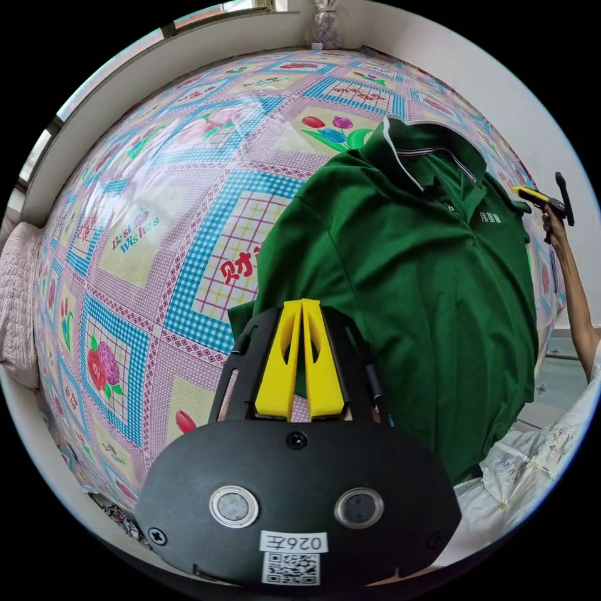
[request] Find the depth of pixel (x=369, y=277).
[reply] about 20.5 centimetres
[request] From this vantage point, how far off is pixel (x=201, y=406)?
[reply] about 20.5 centimetres
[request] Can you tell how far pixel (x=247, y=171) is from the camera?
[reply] about 22.7 centimetres
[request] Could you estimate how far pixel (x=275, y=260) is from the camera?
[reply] about 19.9 centimetres
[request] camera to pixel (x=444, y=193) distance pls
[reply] about 21.1 centimetres
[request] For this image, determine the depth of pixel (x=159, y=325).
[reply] about 21.4 centimetres
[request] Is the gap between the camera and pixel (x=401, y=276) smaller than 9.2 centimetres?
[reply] no
